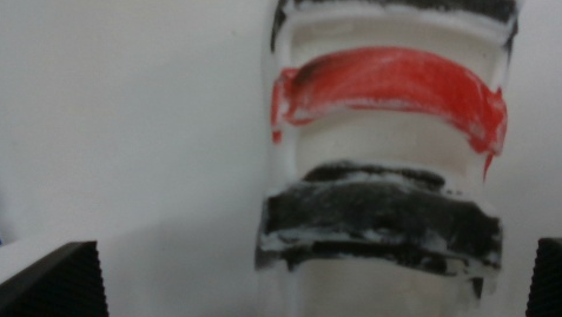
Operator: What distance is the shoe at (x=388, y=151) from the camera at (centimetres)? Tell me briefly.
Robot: Close to 11.6cm.
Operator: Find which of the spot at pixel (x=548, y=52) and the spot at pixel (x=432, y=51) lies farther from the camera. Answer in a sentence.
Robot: The spot at pixel (x=548, y=52) is further.
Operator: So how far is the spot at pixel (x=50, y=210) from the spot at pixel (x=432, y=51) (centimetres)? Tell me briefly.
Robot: About 12.5cm.
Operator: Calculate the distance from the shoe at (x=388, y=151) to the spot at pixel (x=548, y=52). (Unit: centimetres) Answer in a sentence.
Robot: My estimate is 6.8cm.
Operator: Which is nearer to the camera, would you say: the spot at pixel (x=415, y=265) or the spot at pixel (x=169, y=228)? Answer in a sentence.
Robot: The spot at pixel (x=415, y=265) sits closer.
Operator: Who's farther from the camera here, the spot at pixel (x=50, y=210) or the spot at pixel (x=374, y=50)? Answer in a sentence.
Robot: The spot at pixel (x=50, y=210) is deeper.
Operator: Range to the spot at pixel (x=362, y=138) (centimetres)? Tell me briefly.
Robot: Maybe 11.6cm.
